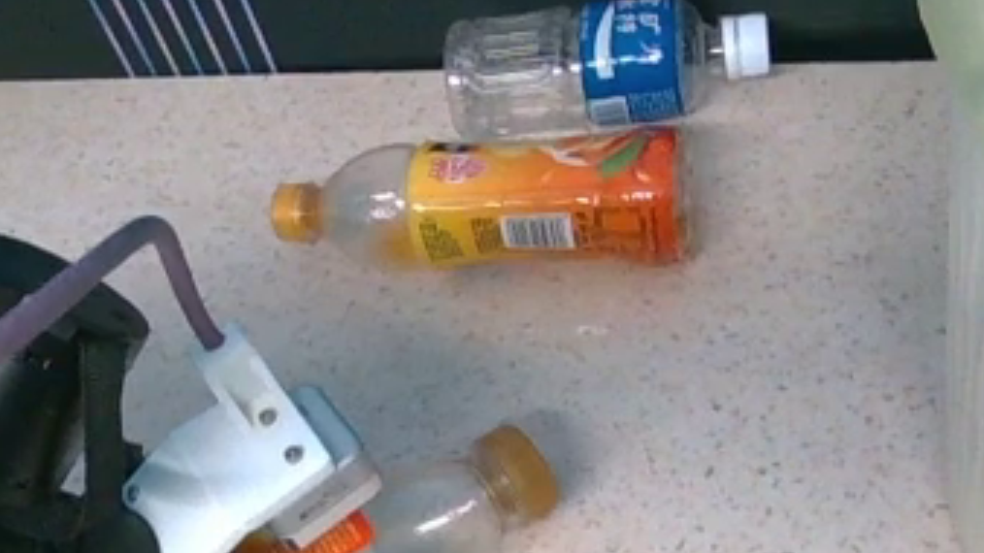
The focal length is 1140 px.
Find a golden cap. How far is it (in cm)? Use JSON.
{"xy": [298, 199], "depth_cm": 58.0}
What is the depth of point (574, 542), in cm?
46.8
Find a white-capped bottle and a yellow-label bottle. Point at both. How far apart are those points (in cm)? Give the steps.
White-capped bottle: pixel (615, 62), depth ≈ 55.7 cm
Yellow-label bottle: pixel (583, 199), depth ≈ 50.8 cm
Offset across the image ≈ 7.8 cm
Depth offset = 55.7 − 50.8 = 4.9 cm
Straight-line distance = √(offset across the image² + depth offset²) = √(7.8² + 4.9²) = 9.2 cm
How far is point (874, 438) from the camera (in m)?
0.455
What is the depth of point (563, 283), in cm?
55.3
